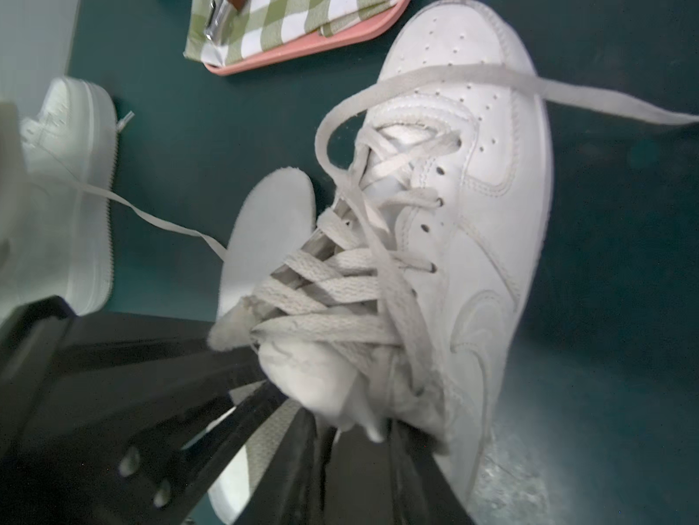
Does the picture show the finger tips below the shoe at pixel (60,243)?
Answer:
Yes
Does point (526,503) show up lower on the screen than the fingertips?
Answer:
Yes
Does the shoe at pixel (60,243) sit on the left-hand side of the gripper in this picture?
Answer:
Yes
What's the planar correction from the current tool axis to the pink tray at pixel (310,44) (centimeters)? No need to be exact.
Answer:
Left: 3 centimeters / up: 13 centimeters
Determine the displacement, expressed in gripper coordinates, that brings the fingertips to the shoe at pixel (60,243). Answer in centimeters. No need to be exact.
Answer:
Left: 35 centimeters / down: 6 centimeters / forward: 26 centimeters
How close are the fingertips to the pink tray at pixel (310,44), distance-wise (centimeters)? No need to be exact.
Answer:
25 centimeters
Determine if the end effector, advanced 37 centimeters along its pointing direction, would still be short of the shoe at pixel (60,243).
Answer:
No
